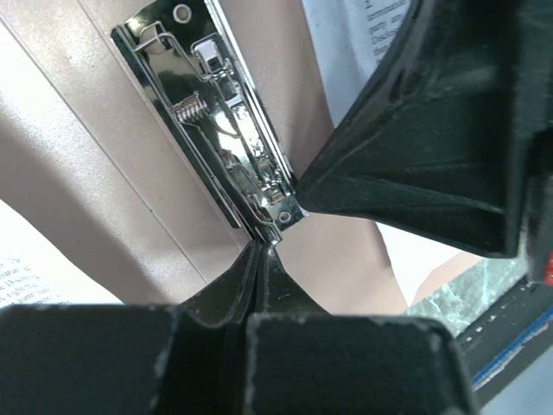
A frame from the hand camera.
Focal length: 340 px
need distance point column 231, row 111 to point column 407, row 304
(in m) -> ~0.164m.
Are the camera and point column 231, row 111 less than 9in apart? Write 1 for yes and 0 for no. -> 1
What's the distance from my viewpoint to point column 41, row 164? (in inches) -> ~4.3in.
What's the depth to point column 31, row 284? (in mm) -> ~125mm.
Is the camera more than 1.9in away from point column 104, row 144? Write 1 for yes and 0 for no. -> 1
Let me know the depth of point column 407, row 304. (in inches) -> ~8.3in.
